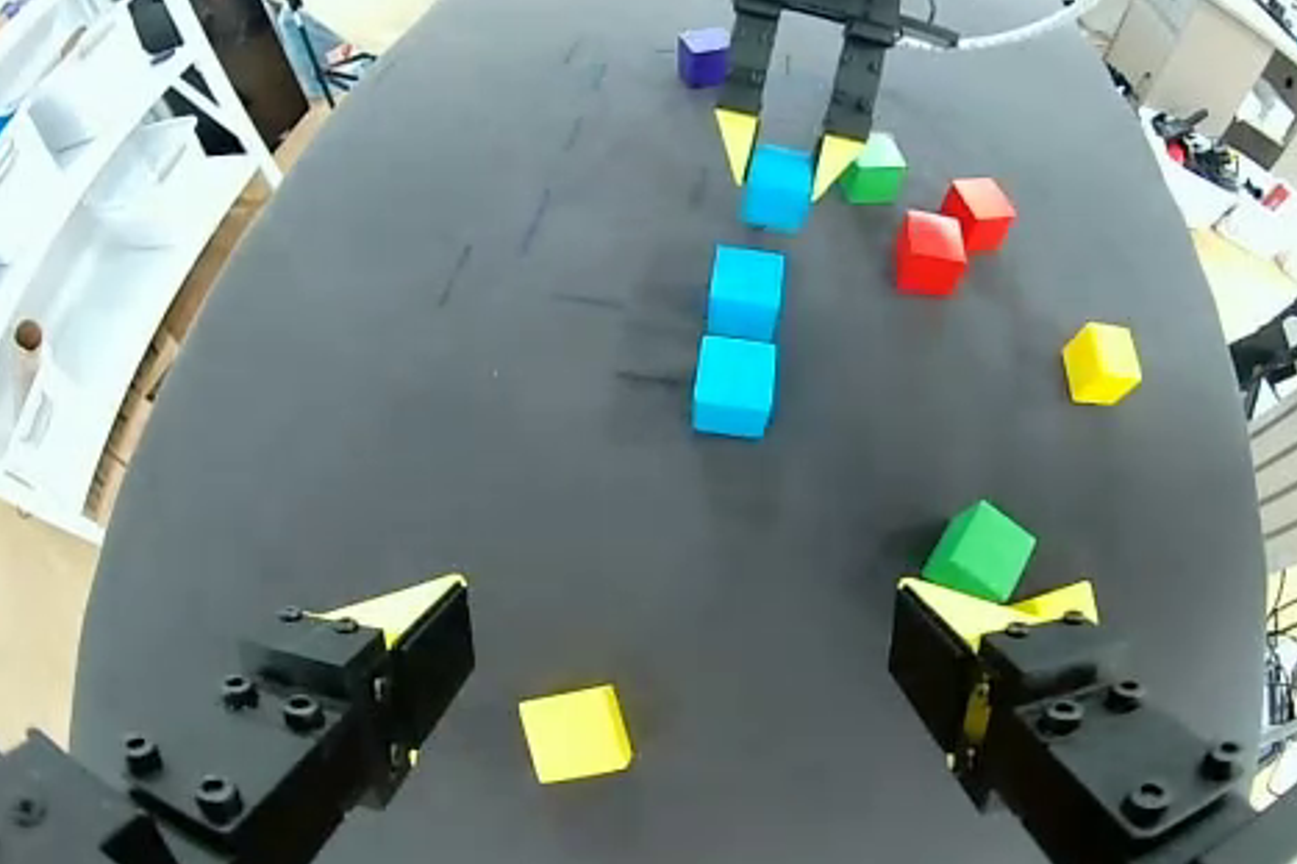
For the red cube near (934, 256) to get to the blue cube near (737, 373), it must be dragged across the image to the left.
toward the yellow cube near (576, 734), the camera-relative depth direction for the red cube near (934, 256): closer
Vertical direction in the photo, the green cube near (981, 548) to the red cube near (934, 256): up.
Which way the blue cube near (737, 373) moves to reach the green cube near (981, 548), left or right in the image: right.
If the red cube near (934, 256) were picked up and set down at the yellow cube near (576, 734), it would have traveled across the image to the left.
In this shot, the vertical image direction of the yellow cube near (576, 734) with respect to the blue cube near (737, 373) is down.
